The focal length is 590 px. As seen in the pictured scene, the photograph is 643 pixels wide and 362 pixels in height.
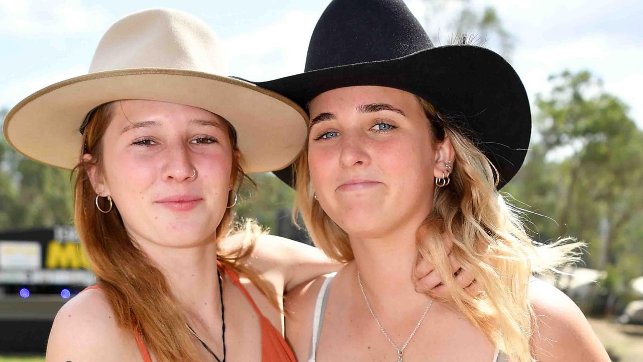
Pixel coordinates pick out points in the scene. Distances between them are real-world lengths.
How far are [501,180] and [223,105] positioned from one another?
53.7 inches

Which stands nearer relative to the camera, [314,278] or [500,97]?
[500,97]

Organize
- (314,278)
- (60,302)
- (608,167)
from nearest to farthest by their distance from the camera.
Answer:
(314,278) < (60,302) < (608,167)

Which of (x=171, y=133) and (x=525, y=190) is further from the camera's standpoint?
(x=525, y=190)

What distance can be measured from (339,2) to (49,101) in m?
1.21

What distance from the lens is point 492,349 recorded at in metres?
2.22

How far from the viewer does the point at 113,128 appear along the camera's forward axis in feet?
7.25

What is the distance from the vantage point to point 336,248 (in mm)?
3076

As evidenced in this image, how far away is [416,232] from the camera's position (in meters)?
2.55

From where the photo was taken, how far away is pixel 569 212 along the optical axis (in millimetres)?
23109

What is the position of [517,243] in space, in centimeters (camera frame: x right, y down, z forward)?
(81, 26, 244)

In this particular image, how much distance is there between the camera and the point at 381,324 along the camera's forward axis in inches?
99.3

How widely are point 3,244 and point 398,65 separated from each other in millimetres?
12722

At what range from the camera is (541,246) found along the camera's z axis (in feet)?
8.66

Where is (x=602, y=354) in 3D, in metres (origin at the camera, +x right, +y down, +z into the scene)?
(1.04, 0.65, 2.19)

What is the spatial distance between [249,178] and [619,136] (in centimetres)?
2161

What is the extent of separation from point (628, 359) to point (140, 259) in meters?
13.3

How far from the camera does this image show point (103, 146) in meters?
2.24

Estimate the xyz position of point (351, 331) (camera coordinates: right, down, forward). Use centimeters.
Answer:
(13, 65, 255)

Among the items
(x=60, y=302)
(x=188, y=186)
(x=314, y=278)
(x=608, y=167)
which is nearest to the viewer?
(x=188, y=186)

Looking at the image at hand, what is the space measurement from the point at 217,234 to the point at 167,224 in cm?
64

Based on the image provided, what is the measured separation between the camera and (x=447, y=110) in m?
2.50

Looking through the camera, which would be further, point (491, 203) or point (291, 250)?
point (291, 250)
